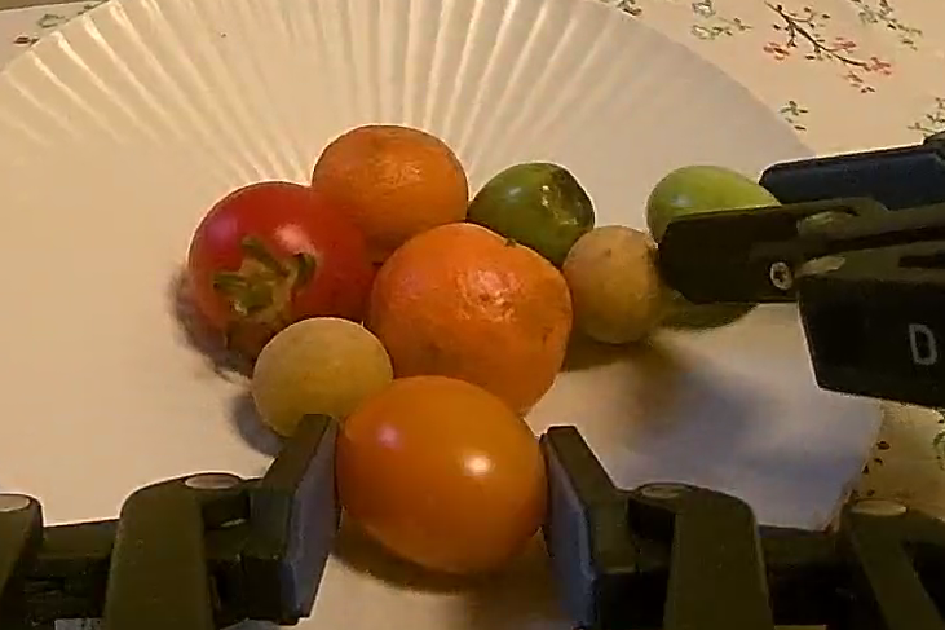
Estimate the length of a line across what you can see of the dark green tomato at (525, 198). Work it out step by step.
Actual size ≈ 2.5 cm
Edge pixels: (490, 180), (587, 231)
Apparent size = sqrt((587 - 490)^2 + (231 - 180)^2) = 110 px
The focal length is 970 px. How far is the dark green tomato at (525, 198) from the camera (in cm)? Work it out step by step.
Distance from the camera = focal length * actual size / apparent size = 970 * 2.5 / 110 = 22.0 cm
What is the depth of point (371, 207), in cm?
21.3
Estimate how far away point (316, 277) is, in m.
0.19
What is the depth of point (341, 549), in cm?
15.2
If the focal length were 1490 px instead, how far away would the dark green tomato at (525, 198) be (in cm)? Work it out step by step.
Distance from the camera = focal length * actual size / apparent size = 1490 * 2.5 / 110 = 33.9 cm
